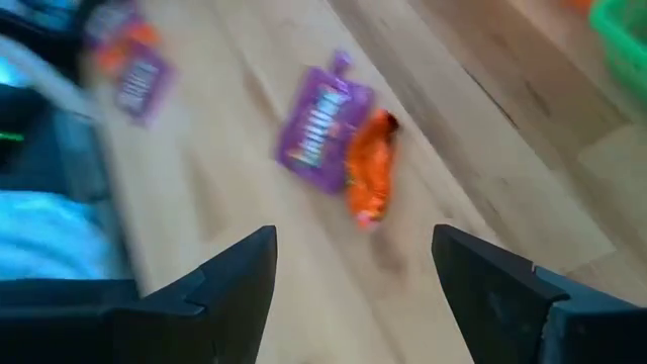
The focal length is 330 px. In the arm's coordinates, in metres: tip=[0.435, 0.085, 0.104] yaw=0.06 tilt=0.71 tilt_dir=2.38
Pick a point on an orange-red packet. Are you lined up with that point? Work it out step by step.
Orange-red packet: at (369, 173)
Where the gripper would land if it went straight down: (439, 235)
Error right in the picture ≈ -0.041 m
Error up in the picture ≈ 0.041 m
Picture right, in the arm's axes = (cos(yaw), sin(yaw)) = (cos(0.06), sin(0.06)) = (0.998, 0.060)
Picture up, in the arm's axes = (-sin(yaw), cos(yaw)) = (-0.060, 0.998)
Move = error right * picture right + error up * picture up = -0.041 * (0.998, 0.060) + 0.041 * (-0.060, 0.998) = (-0.043, 0.038) m
New position = tip + move = (0.435, 0.085) + (-0.043, 0.038) = (0.392, 0.123) m
Distance to move = sqrt((-0.043)^2 + 0.038^2) = 0.057 m
Lined up (within 0.02 m)? 0.057 >= 0.02, so no
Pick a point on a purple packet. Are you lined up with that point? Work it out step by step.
Purple packet: at (322, 127)
Where the gripper would land if it went straight down: (439, 235)
Error right in the picture ≈ -0.081 m
Error up in the picture ≈ 0.080 m
Picture right, in the arm's axes = (cos(yaw), sin(yaw)) = (cos(0.06), sin(0.06)) = (0.998, 0.060)
Picture up, in the arm's axes = (-sin(yaw), cos(yaw)) = (-0.060, 0.998)
Move = error right * picture right + error up * picture up = -0.081 * (0.998, 0.060) + 0.080 * (-0.060, 0.998) = (-0.086, 0.075) m
New position = tip + move = (0.435, 0.085) + (-0.086, 0.075) = (0.349, 0.160) m
Distance to move = sqrt((-0.086)^2 + 0.075^2) = 0.114 m
Lined up (within 0.02 m)? 0.114 >= 0.02, so no
